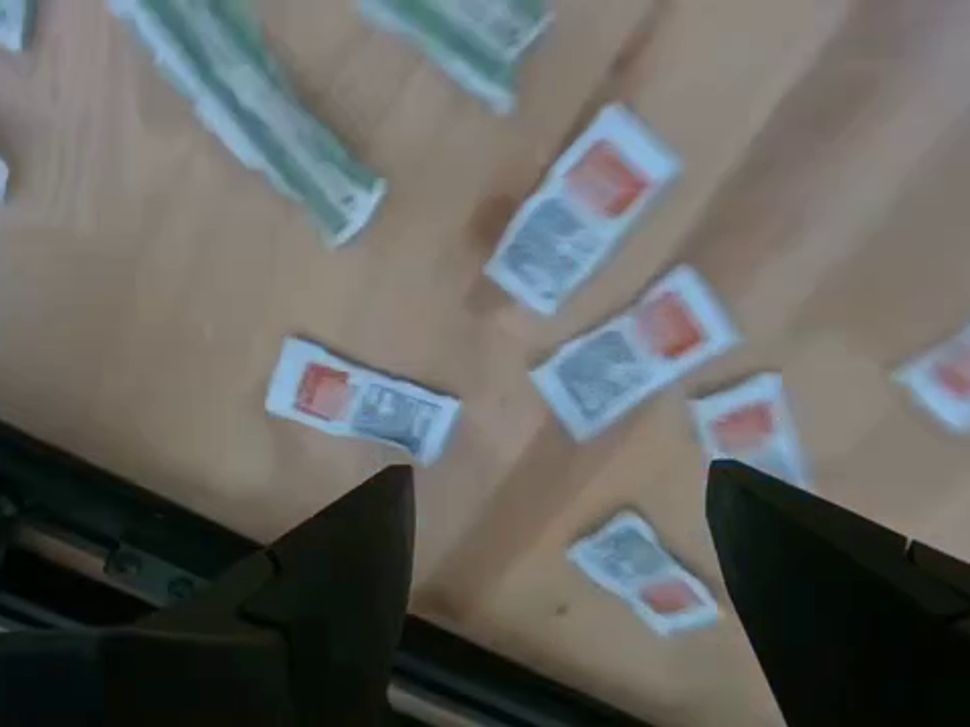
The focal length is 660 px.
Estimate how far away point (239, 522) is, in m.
0.253
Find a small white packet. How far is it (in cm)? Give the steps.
Position in the image: (332, 394)
Edges: (275, 373), (449, 431)
Size in pixels = √((449 - 275)² + (431 - 373)²) = 183 px
Actual size ≈ 6.3 cm
Depth = focal length × actual size / size in pixels = 660 × 6.3 / 183 = 22.7 cm
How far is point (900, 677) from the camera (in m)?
0.062
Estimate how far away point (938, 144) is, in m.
0.186
